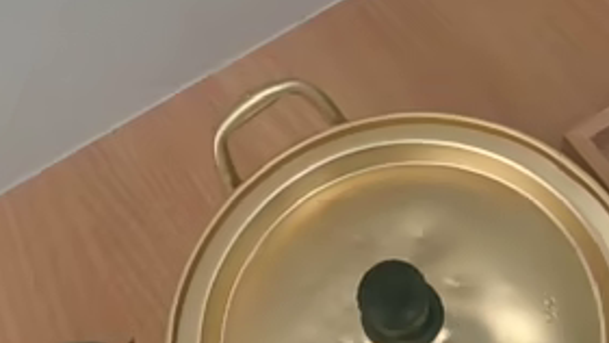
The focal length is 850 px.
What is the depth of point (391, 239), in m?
0.310
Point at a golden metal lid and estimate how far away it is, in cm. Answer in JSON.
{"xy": [532, 259], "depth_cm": 29.8}
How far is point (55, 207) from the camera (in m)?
0.439
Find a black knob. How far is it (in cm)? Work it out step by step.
Position in the image: (397, 302)
Opposite edges: (398, 260), (402, 339)
Apparent size = √((402 − 398)² + (339 − 260)²) = 79 px
Physical size ≈ 2.5 cm
Depth = focal length × physical size ÷ apparent size = 850 × 2.5 ÷ 79 = 26.9 cm
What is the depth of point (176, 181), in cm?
43.1
